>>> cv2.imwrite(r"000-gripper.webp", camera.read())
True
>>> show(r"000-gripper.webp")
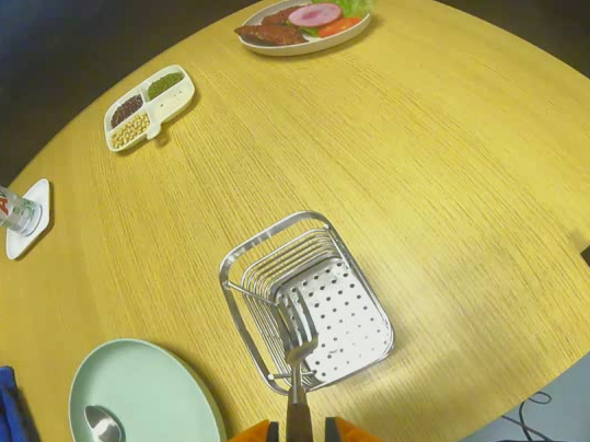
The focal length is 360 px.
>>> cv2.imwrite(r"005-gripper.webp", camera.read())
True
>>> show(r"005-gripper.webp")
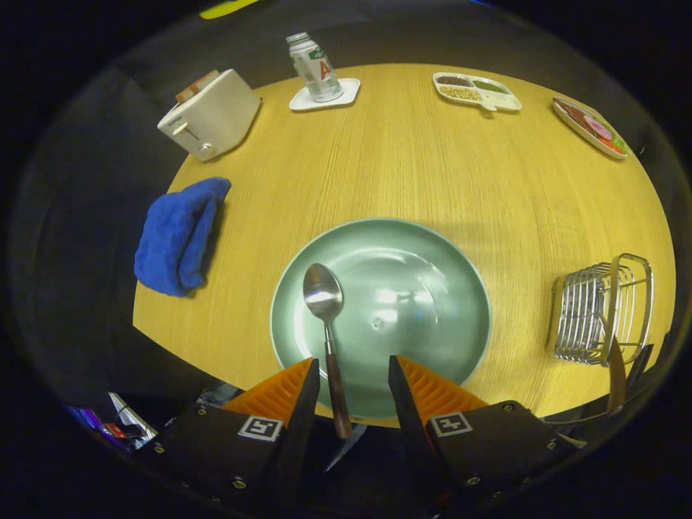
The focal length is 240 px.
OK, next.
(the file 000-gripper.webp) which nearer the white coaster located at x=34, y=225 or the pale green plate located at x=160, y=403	pale green plate
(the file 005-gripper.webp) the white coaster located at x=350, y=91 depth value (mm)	344
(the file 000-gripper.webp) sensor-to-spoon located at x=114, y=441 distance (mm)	247
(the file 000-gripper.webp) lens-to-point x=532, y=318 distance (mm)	216
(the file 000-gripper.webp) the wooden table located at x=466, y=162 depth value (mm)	291
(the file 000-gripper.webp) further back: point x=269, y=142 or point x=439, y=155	point x=269, y=142
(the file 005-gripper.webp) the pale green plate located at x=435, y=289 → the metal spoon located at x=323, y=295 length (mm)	102
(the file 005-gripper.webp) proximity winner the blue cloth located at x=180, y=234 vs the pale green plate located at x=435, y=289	pale green plate
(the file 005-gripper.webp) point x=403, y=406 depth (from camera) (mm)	90
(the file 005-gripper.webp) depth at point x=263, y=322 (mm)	243
